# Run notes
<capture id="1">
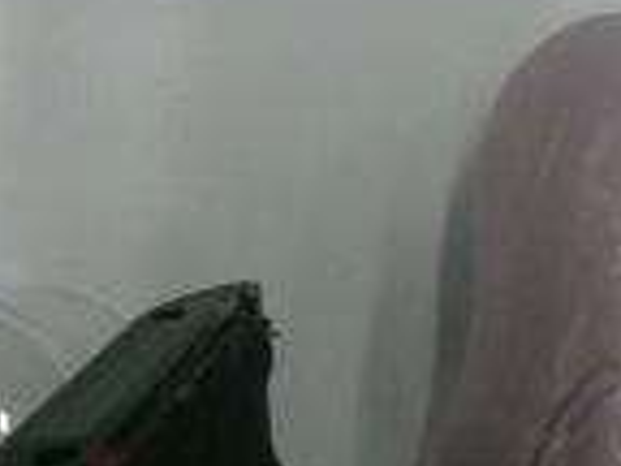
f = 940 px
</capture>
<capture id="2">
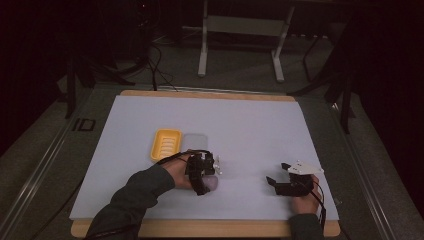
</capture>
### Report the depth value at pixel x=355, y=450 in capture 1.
About 120 millimetres.

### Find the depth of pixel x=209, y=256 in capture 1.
About 128 millimetres.

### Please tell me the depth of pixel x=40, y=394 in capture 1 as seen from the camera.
About 134 millimetres.

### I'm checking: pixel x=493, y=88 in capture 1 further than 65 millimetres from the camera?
Yes.

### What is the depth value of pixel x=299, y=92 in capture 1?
About 125 millimetres.

